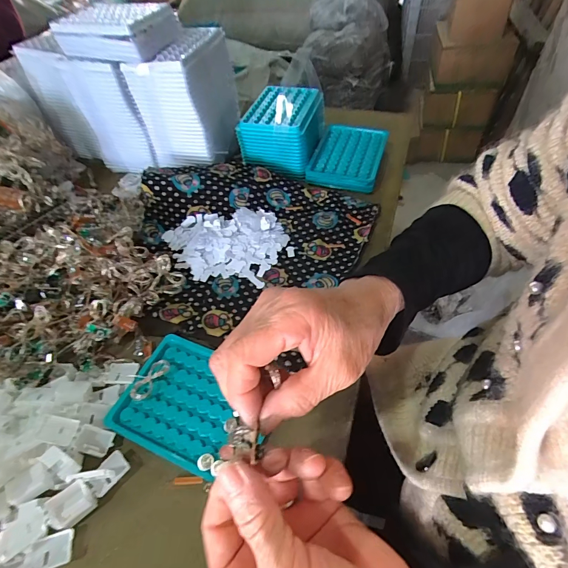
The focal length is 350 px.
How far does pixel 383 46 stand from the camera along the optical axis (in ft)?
5.568

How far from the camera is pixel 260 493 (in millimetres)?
168

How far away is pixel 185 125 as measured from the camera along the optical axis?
45.8cm

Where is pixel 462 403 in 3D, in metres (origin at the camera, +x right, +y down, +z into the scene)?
(0.119, 0.080, 0.232)

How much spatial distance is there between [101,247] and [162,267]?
6.5cm

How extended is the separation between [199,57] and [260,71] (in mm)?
1368

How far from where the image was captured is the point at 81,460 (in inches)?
10.74

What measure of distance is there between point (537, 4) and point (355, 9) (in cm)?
92.2

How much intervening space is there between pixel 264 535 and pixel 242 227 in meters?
0.328

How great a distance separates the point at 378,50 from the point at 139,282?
1807 mm

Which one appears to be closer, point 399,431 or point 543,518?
point 543,518

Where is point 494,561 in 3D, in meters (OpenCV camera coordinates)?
(0.138, 0.182, 0.228)

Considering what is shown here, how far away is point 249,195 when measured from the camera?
0.455 meters

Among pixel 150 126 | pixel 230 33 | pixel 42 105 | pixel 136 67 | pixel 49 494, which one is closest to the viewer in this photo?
pixel 49 494

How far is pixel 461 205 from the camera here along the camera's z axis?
12.41 inches

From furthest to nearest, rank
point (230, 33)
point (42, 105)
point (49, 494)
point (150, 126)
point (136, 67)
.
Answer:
point (230, 33), point (42, 105), point (150, 126), point (136, 67), point (49, 494)

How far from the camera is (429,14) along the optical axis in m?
2.242

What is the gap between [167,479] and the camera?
26.8 cm

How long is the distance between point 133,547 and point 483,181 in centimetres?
39.7

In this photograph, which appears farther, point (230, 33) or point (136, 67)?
point (230, 33)

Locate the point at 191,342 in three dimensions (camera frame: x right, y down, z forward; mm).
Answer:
(-90, 57, 339)

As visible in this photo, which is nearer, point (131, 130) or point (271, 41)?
point (131, 130)

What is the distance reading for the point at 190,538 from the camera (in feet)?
0.800
